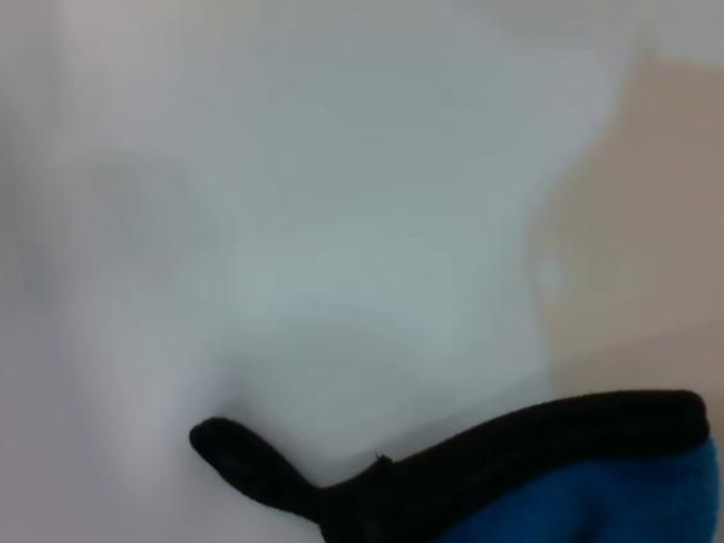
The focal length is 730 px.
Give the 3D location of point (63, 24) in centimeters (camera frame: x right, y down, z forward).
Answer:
(-9.2, -7.6, 23.0)

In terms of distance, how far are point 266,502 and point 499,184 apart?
109mm

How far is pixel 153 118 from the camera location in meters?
0.22

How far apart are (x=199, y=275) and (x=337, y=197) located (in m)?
0.04

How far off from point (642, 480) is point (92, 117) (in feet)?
0.61

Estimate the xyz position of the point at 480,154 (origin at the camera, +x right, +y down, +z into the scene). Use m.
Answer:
(0.035, -0.034, 0.215)

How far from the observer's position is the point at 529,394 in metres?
0.20

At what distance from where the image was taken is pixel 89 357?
0.21m

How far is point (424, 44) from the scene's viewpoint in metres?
0.22

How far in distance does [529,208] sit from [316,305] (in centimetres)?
6.7

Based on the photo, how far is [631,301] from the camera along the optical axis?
20.3cm

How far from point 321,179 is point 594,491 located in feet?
0.37

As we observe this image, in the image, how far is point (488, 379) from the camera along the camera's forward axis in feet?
0.66

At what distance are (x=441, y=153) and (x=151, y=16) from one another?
10.0cm

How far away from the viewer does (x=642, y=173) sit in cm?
21.1

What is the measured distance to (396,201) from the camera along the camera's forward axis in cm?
21.3

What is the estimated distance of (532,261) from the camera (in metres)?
0.21

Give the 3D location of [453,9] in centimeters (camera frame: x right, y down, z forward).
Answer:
(2.8, -8.0, 22.5)
